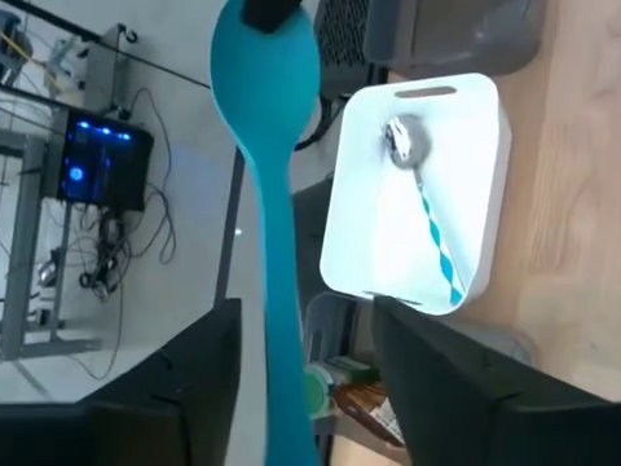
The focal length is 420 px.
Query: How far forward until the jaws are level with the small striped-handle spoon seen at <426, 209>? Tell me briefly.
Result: Around 28.8cm to go.
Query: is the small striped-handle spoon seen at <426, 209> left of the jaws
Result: nope
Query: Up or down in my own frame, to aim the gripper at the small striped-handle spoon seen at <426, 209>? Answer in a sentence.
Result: Move the gripper down.
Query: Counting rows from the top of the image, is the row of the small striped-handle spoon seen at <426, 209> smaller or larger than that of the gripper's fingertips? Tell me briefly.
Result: The row number is smaller for the small striped-handle spoon seen at <426, 209>.
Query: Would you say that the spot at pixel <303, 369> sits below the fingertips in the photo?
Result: Yep.
